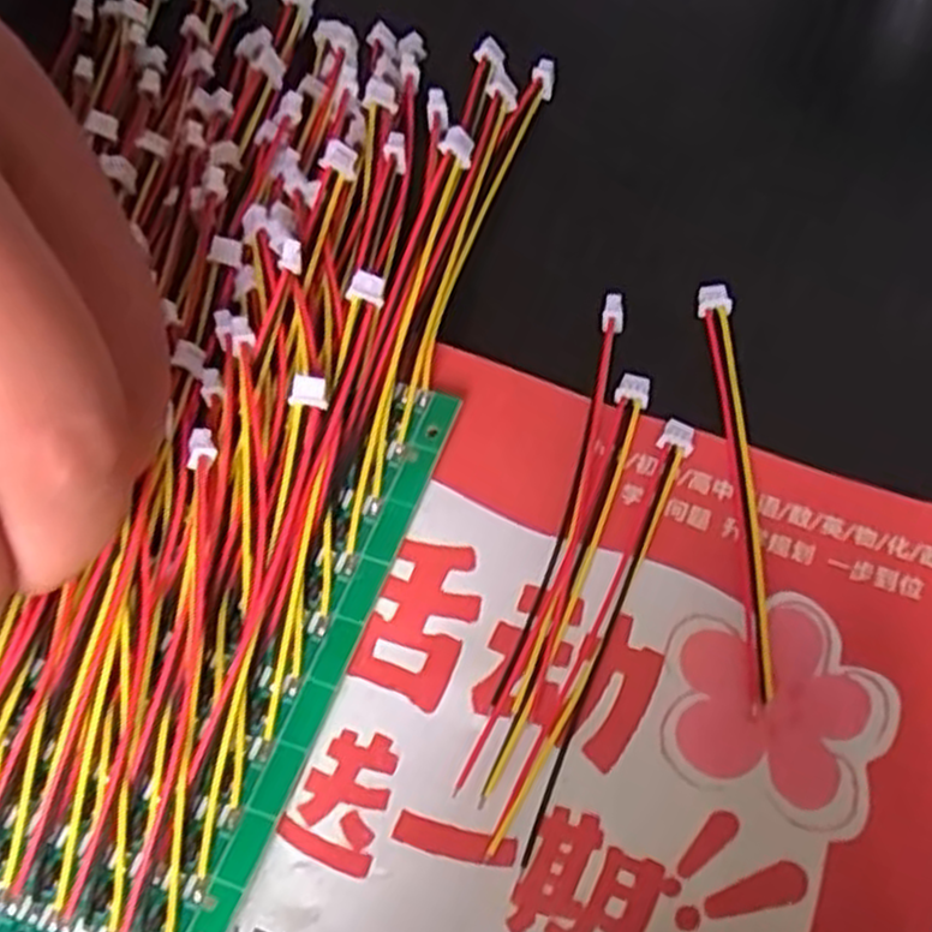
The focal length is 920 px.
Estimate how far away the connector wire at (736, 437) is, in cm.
14.9
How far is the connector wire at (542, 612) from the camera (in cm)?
14.4
